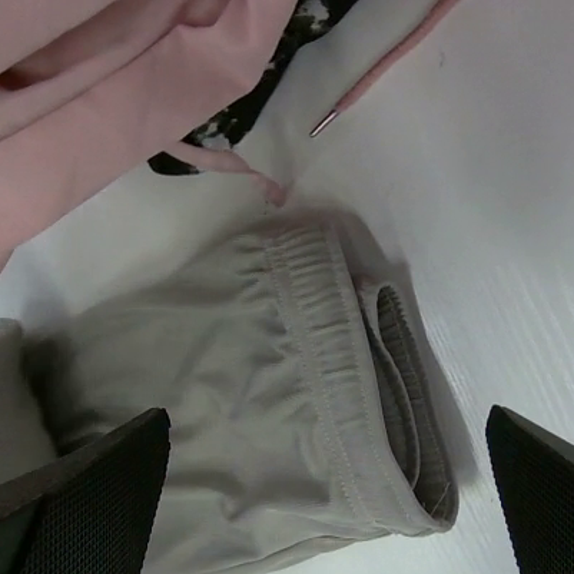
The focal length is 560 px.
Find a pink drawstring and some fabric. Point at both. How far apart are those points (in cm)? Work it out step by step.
Pink drawstring: at (349, 98), depth ≈ 25.4 cm
Fabric: at (282, 365), depth ≈ 27.0 cm
Difference across the image ≈ 12.7 cm
Depth difference = 27.0 − 25.4 = 1.6 cm
Total distance = √(difference across the image² + depth difference²) = √(12.7² + 1.6²) = 12.8 cm
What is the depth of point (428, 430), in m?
0.270
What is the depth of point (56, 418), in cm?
37.6
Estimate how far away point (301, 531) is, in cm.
30.9
